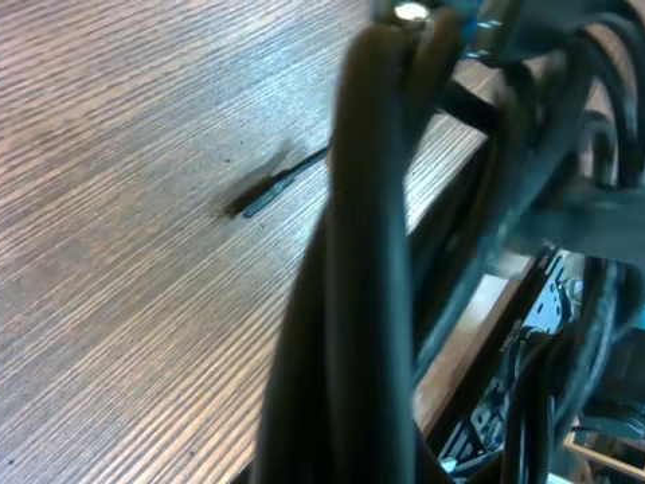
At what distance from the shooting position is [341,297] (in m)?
0.06

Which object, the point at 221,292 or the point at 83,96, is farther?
the point at 221,292

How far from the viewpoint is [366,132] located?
66 millimetres

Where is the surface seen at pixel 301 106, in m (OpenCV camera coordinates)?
(-0.013, -0.085, 0.275)

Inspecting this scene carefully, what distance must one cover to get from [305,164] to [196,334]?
4.79 inches

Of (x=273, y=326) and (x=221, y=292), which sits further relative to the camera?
(x=273, y=326)

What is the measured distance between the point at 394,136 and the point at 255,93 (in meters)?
0.21

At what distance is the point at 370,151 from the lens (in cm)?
6.6

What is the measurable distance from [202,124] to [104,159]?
53mm

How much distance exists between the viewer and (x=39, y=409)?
0.657 ft

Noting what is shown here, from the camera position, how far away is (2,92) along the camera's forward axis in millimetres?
183

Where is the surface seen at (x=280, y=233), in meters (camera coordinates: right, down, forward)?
(-0.026, -0.005, 0.272)

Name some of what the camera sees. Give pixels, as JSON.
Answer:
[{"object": "black strands", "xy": [362, 269]}]

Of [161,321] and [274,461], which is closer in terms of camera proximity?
[274,461]

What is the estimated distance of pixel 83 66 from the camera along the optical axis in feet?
0.66

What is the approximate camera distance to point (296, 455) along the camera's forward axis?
0.06 meters

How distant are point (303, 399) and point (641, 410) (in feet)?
1.23

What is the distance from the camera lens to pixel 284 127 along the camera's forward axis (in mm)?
268
